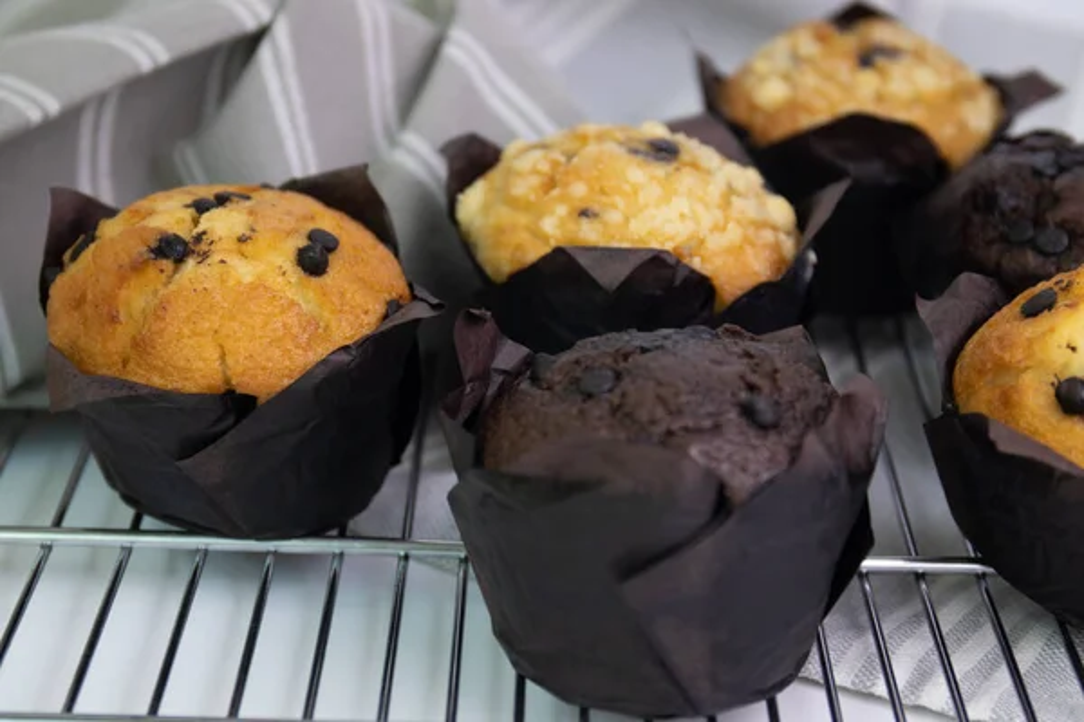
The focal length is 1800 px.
[request] Jaw opening for the dark brown baking cup at 656,553?
[reply] The dark brown baking cup at 656,553: about 0.074 metres.
[request] Estimate the physical length of the chocolate muffin crust at 665,403 from the picture.
[reply] Roughly 0.065 metres.
[request] how far away is the chocolate muffin crust at 665,403 from the chocolate chip muffin at 221,291
[reply] Straight line: 0.101 metres.
